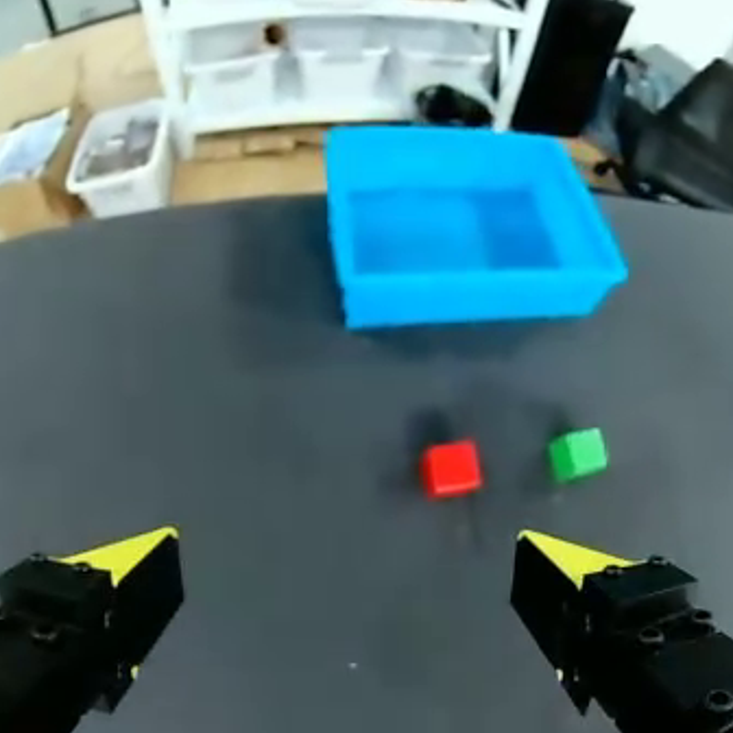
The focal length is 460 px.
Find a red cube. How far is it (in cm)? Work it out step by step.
Pixel: (452, 470)
Opposite edges: (422, 474), (480, 464)
Span in pixels = √((480 − 422)² + (474 − 464)²) = 59 px
Actual span ≈ 3.9 cm
Distance from the camera = focal length × actual span / span in pixels = 460 × 3.9 / 59 = 30.4 cm
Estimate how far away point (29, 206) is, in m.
1.167
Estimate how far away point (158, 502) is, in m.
0.291
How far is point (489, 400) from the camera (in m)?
0.340
